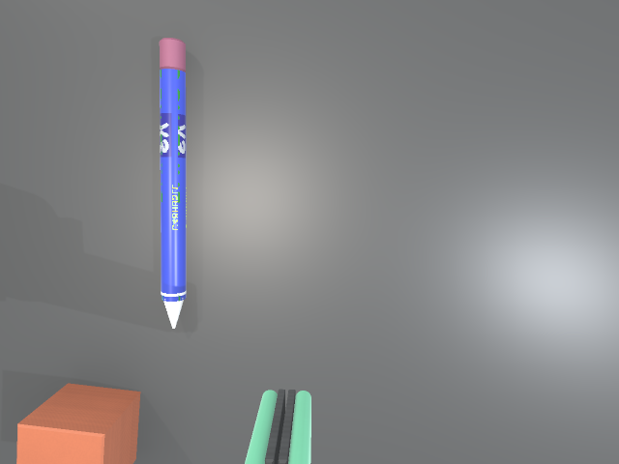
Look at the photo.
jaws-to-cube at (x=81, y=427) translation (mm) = left 92, down 27, forward 37
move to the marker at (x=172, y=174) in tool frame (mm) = left 56, up 81, forward 61
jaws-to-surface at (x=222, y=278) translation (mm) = left 37, up 30, forward 72
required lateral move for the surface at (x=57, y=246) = left
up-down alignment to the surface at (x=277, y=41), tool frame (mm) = up 142
